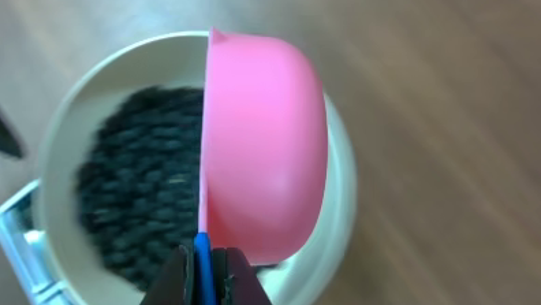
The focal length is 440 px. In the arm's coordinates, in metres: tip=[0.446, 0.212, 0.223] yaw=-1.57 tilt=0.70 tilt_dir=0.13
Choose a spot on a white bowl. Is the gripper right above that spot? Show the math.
White bowl: at (160, 62)
Where the gripper would land: (244, 240)
Error right in the image ≈ -0.048 m
Error up in the image ≈ 0.108 m
Image right, in the arm's axes = (cos(yaw), sin(yaw)) = (cos(-1.57), sin(-1.57)) = (0.001, -1.000)
Image up, in the arm's axes = (-sin(yaw), cos(yaw)) = (1.000, 0.001)
Move = error right × image right + error up × image up = -0.048 × (0.001, -1.000) + 0.108 × (1.000, 0.001) = (0.108, 0.048) m
New position = tip + move = (0.446, 0.212) + (0.108, 0.048) = (0.554, 0.260) m
Distance to move = √(0.108² + 0.048²) = 0.118 m
Lined up (within 0.02 m)? 0.118 ≥ 0.02, so no
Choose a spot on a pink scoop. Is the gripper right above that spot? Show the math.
Pink scoop: at (262, 136)
Where the gripper would land: (244, 240)
Error right in the image ≈ 0.012 m
Error up in the image ≈ 0.033 m
Image right, in the arm's axes = (cos(yaw), sin(yaw)) = (cos(-1.57), sin(-1.57)) = (0.001, -1.000)
Image up, in the arm's axes = (-sin(yaw), cos(yaw)) = (1.000, 0.001)
Move = error right × image right + error up × image up = 0.012 × (0.001, -1.000) + 0.033 × (1.000, 0.001) = (0.033, -0.012) m
New position = tip + move = (0.446, 0.212) + (0.033, -0.012) = (0.479, 0.200) m
Distance to move = √(0.033² + (-0.012)²) = 0.035 m
Lined up (within 0.02 m)? 0.035 ≥ 0.02, so no
